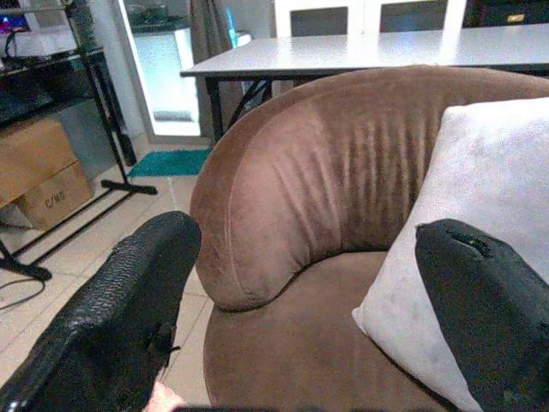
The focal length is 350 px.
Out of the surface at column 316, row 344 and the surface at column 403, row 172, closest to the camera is the surface at column 316, row 344.
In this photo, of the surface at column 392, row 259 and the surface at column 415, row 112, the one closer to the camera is the surface at column 392, row 259.
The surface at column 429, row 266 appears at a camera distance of 9.7 cm.
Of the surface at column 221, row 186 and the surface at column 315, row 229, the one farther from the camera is the surface at column 315, row 229.
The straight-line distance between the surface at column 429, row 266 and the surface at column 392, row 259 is 44.2 cm.
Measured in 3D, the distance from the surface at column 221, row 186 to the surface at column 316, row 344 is 29.9 cm.
